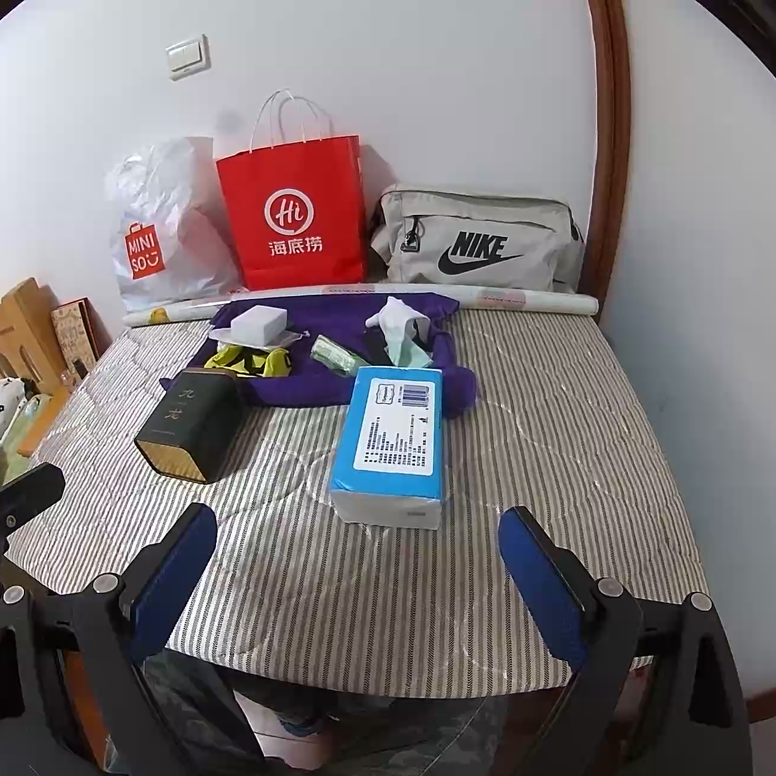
Compared with 40 mm, is the blue tissue pack narrower?
nope
Is the purple cloth at (339,316) found to the left or right of the grey Nike bag at (458,238) in this wrist-cam image?
left
Going by the photo, to move the red paper bag at (292,197) to where the grey Nike bag at (458,238) is, would you go right or left?
right
To bring the red paper bag at (292,197) over to the purple cloth at (339,316), does the robot need to move it down or up in the image?
down
